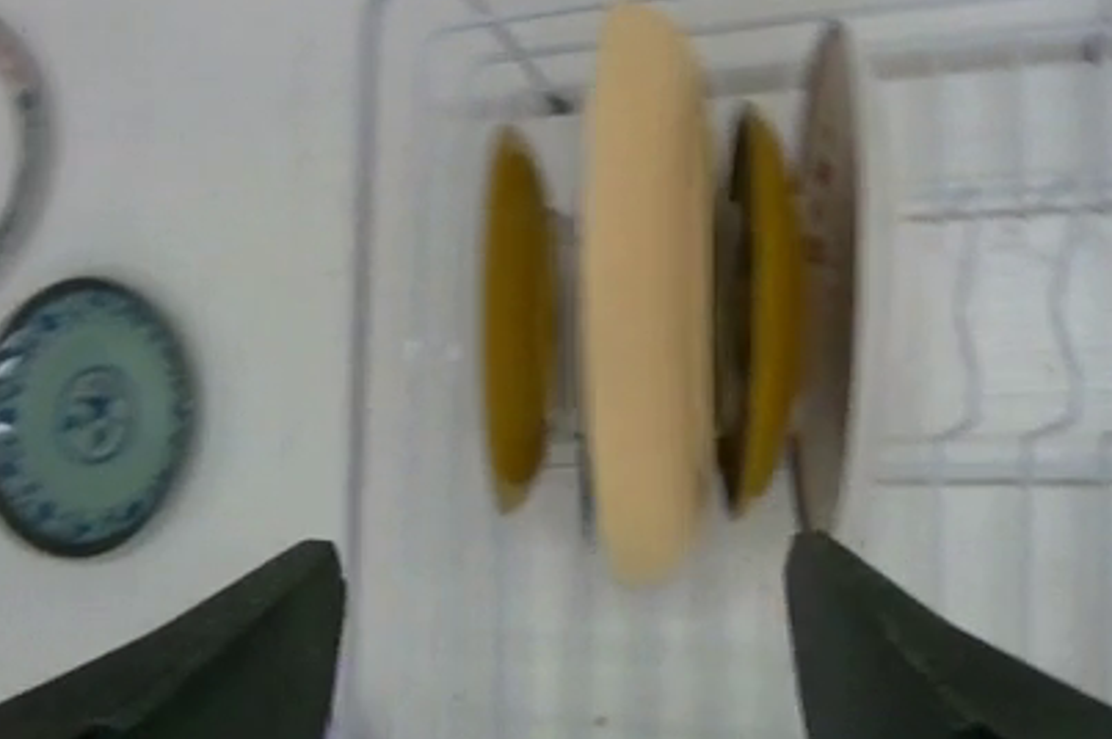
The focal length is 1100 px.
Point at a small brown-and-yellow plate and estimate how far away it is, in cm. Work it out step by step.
Pixel: (514, 312)
Edge pixels: (518, 136), (518, 503)
Size in the image = 503 − 136 = 367 px
True size ≈ 13.1 cm
Distance = focal length × true size ÷ size in the image = 1100 × 13.1 ÷ 367 = 39.3 cm
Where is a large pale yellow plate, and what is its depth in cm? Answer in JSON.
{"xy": [644, 285], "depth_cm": 28.6}
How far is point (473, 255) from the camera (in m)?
0.52
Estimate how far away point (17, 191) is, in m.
0.62
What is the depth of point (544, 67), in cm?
51.9
